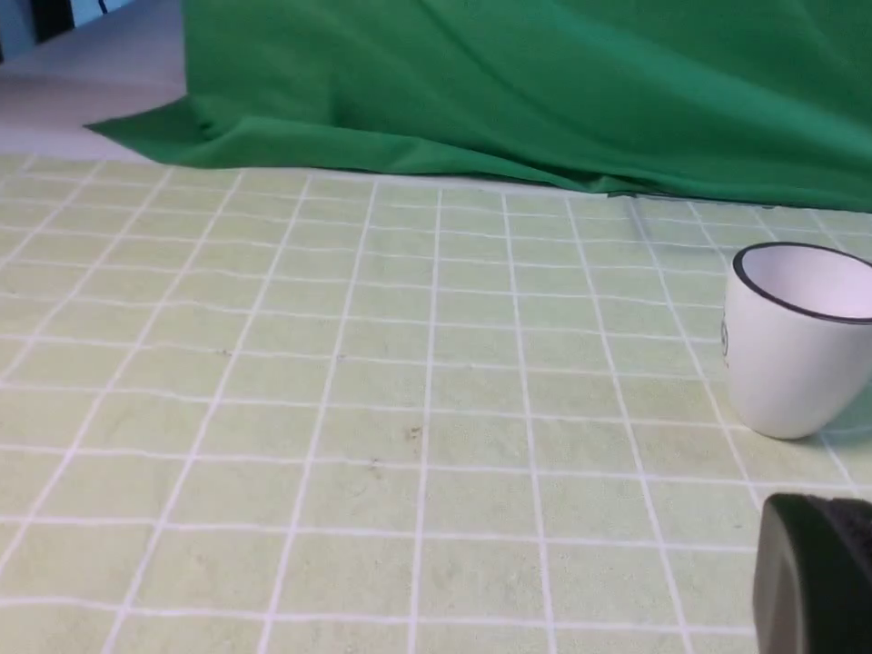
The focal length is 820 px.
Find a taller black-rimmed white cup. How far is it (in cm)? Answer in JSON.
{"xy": [809, 361], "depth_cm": 34.6}
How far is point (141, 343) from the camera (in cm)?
39.7
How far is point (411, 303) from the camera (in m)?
0.458
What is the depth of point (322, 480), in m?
0.331
